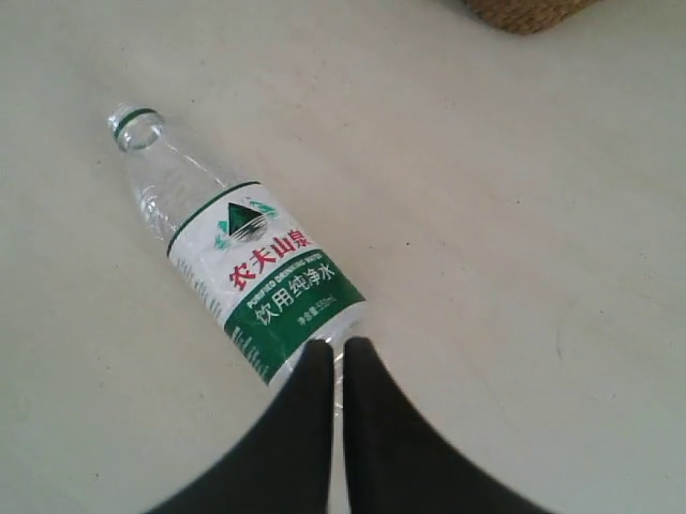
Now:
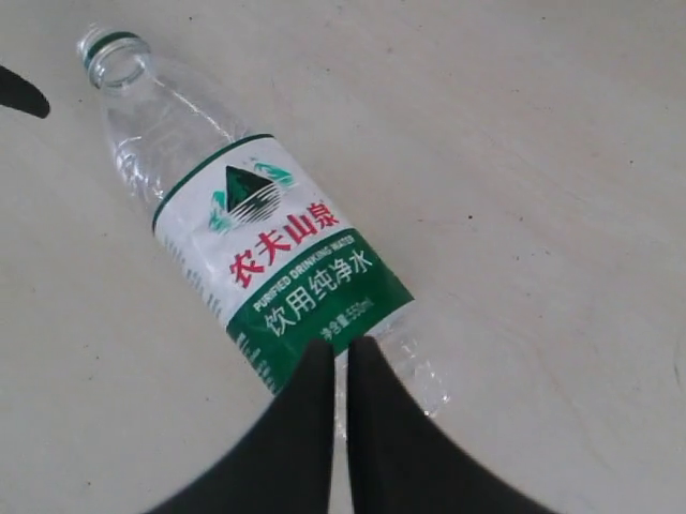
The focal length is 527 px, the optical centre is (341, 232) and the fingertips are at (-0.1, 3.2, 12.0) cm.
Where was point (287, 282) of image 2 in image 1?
[273, 284]
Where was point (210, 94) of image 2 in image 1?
[210, 154]
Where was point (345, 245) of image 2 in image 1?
[315, 260]
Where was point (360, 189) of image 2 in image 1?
[324, 223]
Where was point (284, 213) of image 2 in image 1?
[271, 236]
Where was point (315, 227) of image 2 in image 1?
[293, 246]
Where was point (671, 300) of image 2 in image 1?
[553, 300]
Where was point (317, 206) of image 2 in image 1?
[295, 232]
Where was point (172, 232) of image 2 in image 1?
[183, 254]
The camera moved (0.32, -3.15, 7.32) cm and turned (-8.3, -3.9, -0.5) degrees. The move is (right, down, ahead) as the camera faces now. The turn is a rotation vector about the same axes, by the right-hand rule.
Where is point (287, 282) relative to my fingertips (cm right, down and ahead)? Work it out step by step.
Same point in image 1: (273, 284)
Lens distortion: small
Corrected for the turn = (273, 284) rotated by (8.3, 3.9, 0.5) degrees = (309, 207)
Parallax in y = 207 - 282 = -75 px
Pixels from centre = 207 - 232 = -25 px
Depth = (focal length × move down - pixels from centre × move ahead) / parallax = (527 × (-3.15) - (-25) × 7.32) / (-75) = (-1660.05 - (-183)) / (-75) = -1477.05 / (-75) = 19.7 cm
Right of the camera = (x - centre x) × depth / focal length = (287 - 341) × 19.7 / 527 = -2.0 cm
Down from the camera = (y - centre y) × depth / focal length = (282 - 232) × 19.7 / 527 = 1.9 cm
Offset = (right, down, depth) - fingertips = (-2.0, 1.9, 19.7) - (-0.1, 3.2, 12.0) = (-1.9, -1.3, 7.7) cm
Between the fingers? no
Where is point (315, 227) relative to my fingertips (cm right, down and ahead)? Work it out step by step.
Same point in image 1: (293, 246)
Lens distortion: small
Corrected for the turn = (293, 246) rotated by (8.3, 3.9, 0.5) degrees = (329, 169)
Parallax in y = 169 - 227 = -58 px
Pixels from centre = 169 - 232 = -63 px
Depth = (focal length × move down - pixels from centre × move ahead) / parallax = (527 × (-3.15) - (-63) × 7.32) / (-58) = (-1660.05 - (-461.16)) / (-58) = -1198.89 / (-58) = 20.7 cm
Right of the camera = (x - centre x) × depth / focal length = (315 - 341) × 20.7 / 527 = -1.0 cm
Down from the camera = (y - centre y) × depth / focal length = (227 - 232) × 20.7 / 527 = -0.2 cm
Offset = (right, down, depth) - fingertips = (-1.0, -0.2, 20.7) - (-0.1, 3.2, 12.0) = (-0.9, -3.4, 8.7) cm
Between the fingers? no
